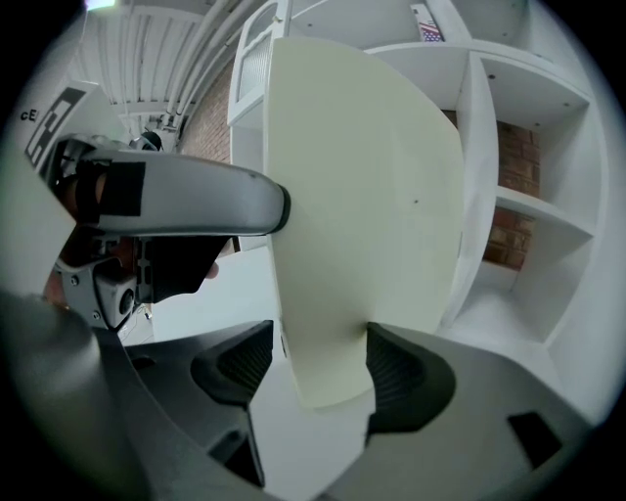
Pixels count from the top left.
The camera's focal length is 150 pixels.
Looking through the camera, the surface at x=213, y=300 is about 13.8 inches away.
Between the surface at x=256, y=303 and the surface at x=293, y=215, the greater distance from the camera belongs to the surface at x=256, y=303.
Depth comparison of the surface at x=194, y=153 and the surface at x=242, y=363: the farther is the surface at x=194, y=153.
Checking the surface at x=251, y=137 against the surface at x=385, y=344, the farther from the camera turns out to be the surface at x=251, y=137.
